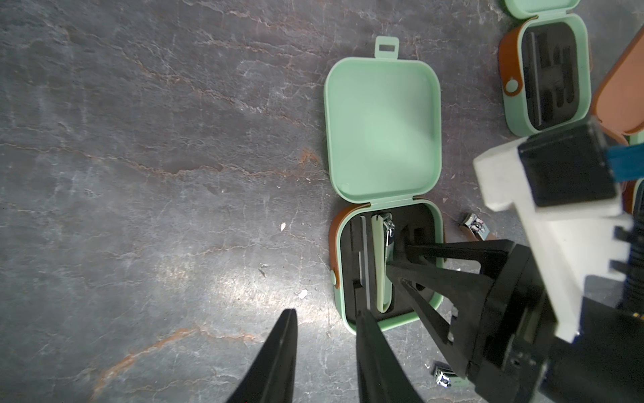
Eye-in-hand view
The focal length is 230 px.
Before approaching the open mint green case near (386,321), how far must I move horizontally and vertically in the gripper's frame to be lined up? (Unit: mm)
right by 58 millimeters and down by 105 millimeters
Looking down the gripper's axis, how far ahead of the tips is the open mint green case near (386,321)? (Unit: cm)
7.6 centimeters
